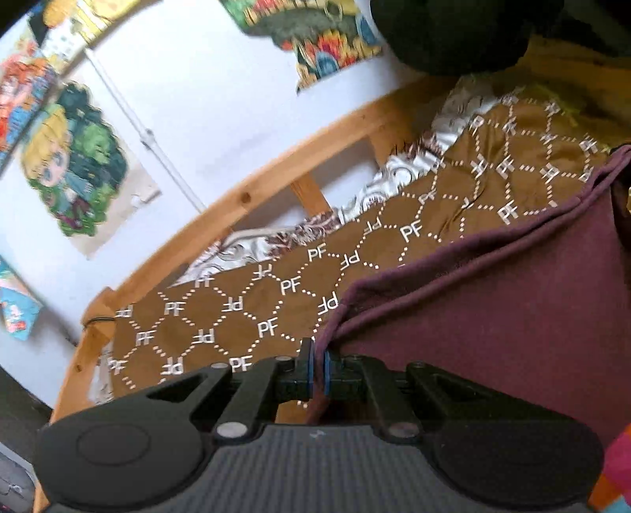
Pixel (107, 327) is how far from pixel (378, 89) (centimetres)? 79.4 centimetres
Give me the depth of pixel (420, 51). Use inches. 12.0 inches
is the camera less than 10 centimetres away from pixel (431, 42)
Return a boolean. false
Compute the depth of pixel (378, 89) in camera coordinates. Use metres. 0.548 metres
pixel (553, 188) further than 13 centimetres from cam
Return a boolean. true
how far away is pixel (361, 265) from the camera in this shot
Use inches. 15.9 inches
